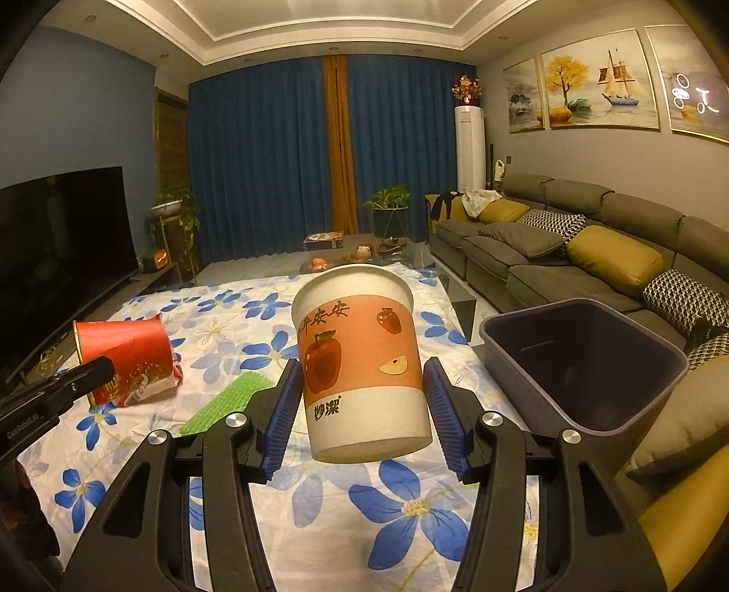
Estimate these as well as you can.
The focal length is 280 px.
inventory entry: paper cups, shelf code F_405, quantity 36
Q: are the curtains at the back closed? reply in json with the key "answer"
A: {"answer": "yes"}
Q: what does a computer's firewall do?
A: it filters network traffic and blocks connections that aren't allowed.
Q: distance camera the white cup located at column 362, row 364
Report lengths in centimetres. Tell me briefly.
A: About 10.7cm.
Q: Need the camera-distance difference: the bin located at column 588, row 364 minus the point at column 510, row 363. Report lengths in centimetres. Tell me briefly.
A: The bin located at column 588, row 364 sits 8.8cm further back.
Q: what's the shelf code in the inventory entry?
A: the shelf code is F_405.
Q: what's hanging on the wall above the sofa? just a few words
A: framed pictures
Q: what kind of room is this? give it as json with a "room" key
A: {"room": "living room"}
